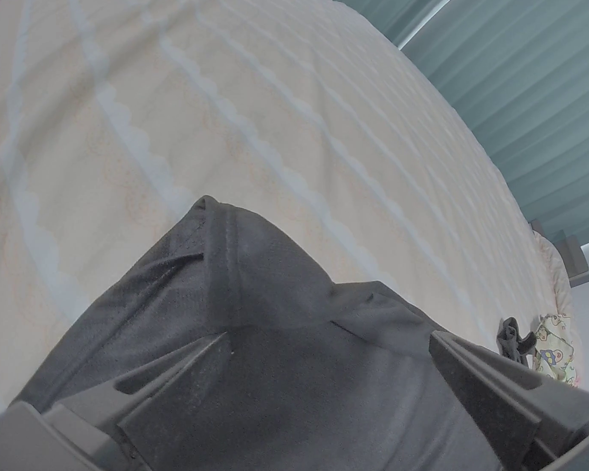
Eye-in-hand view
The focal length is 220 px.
depth of the point at (274, 36)	24.9 cm.
farthest of the point at (360, 29) and the point at (213, 101)	The point at (360, 29).
distance from the point at (360, 29) to the point at (274, 36)	54.1 cm.
the point at (273, 82) z distance from camera	20.2 cm.
more remote of the point at (241, 57) and the point at (408, 119)	The point at (408, 119).
the point at (142, 125) distance to camera	12.6 cm.
